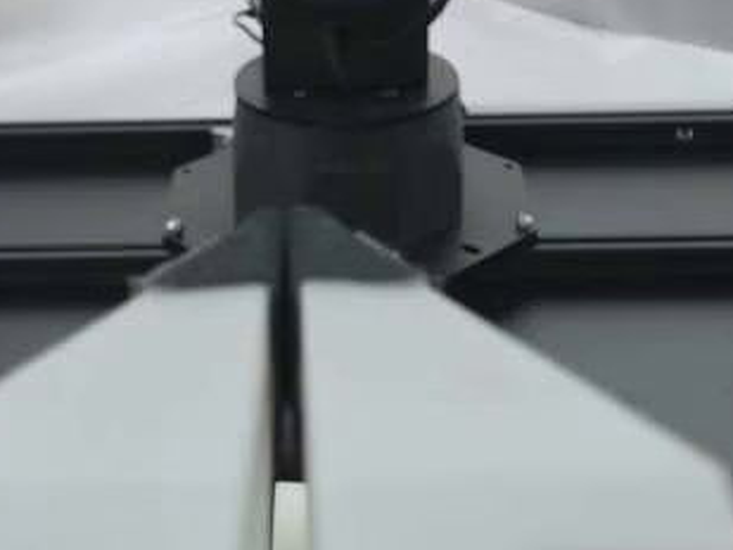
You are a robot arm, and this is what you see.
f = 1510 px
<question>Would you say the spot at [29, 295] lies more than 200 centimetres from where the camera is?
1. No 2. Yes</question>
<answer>1</answer>
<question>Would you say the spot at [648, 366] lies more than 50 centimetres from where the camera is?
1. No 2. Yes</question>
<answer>2</answer>
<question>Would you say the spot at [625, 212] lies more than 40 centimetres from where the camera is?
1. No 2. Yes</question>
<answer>2</answer>
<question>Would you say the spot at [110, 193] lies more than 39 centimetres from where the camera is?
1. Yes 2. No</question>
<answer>1</answer>
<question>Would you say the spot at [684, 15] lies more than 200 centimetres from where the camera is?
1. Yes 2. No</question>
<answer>2</answer>
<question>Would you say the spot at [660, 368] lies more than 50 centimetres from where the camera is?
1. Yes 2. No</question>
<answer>1</answer>
